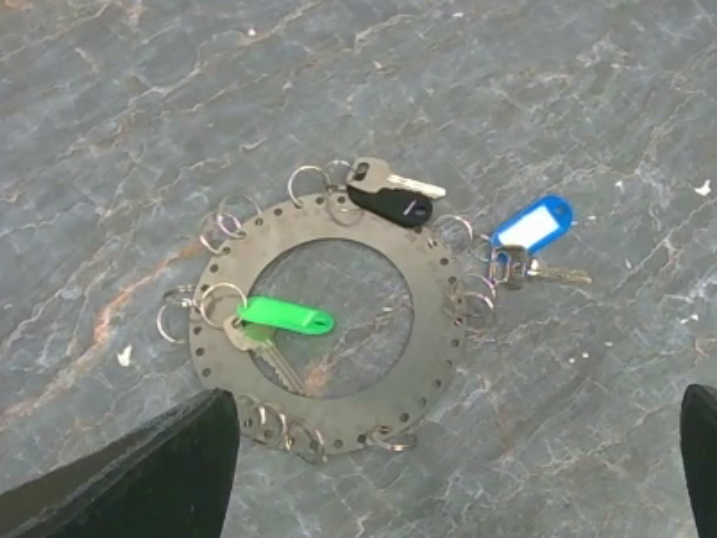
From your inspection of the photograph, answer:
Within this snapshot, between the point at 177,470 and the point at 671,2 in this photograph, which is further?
the point at 671,2

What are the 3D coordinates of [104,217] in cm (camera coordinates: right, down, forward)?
(-13.4, -2.7, 43.7)

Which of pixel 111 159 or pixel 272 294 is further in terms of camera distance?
pixel 111 159

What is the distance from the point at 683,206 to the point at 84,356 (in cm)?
32.0

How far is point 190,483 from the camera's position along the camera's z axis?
0.127 m

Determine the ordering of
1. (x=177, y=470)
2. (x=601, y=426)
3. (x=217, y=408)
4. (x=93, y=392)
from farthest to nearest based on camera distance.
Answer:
1. (x=93, y=392)
2. (x=601, y=426)
3. (x=217, y=408)
4. (x=177, y=470)

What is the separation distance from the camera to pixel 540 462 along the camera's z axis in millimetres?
355

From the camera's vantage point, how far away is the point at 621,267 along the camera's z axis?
15.36 inches

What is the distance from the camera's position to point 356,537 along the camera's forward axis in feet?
1.158

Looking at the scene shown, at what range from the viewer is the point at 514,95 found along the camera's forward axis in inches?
17.32

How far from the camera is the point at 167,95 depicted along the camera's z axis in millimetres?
465

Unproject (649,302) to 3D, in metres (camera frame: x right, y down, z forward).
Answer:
(0.149, 0.017, 0.380)

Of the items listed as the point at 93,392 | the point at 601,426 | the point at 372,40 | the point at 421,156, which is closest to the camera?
the point at 601,426

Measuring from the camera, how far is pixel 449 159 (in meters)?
0.427

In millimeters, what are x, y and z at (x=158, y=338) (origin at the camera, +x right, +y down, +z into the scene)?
(-99, 36, 405)

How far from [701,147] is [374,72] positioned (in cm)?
19.1

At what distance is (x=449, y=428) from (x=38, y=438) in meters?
0.198

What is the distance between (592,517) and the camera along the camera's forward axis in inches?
13.47

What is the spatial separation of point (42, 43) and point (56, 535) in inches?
18.05

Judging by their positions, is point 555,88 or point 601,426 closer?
point 601,426

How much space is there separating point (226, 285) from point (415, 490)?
0.143 metres

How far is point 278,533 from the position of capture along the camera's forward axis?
0.358 meters

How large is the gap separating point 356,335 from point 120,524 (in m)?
0.292
